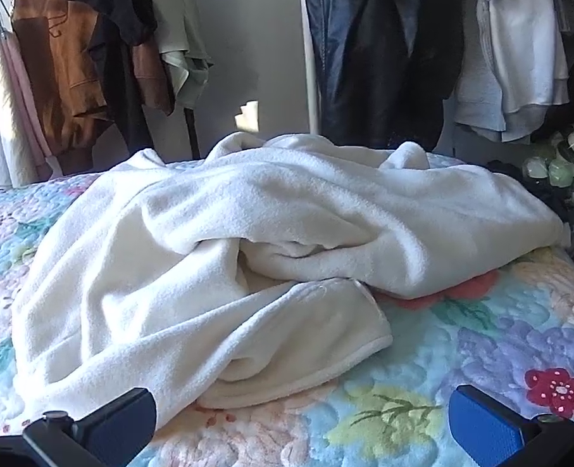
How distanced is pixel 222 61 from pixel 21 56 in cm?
53.5

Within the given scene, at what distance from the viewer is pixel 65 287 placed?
364 mm

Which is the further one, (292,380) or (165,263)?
(165,263)

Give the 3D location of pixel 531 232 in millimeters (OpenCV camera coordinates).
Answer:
(238, -6, 418)

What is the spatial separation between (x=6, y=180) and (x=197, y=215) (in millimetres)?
915

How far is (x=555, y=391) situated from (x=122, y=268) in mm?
330

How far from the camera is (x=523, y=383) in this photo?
0.909 ft

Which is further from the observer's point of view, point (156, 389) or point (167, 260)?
point (167, 260)

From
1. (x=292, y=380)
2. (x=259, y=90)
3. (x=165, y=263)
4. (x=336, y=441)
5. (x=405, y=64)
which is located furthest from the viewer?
(x=259, y=90)

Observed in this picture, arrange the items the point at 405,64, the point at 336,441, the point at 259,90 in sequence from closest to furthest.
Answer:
the point at 336,441 → the point at 405,64 → the point at 259,90

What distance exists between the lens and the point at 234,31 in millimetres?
1186

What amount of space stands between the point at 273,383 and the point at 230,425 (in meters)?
0.039

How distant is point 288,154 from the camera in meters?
0.414

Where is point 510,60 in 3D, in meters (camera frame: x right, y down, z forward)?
(0.473, -0.384, 0.890)

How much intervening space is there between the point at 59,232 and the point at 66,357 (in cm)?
16.2

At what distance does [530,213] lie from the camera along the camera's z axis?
0.438 m

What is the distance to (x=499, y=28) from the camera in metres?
0.863

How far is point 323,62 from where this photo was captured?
36.15 inches

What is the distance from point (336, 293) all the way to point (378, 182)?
156mm

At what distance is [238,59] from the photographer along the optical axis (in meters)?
1.222

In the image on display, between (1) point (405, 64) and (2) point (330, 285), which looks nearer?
(2) point (330, 285)

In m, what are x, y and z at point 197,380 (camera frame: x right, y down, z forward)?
(-0.054, 0.087, 0.269)

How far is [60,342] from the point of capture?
33.1 cm
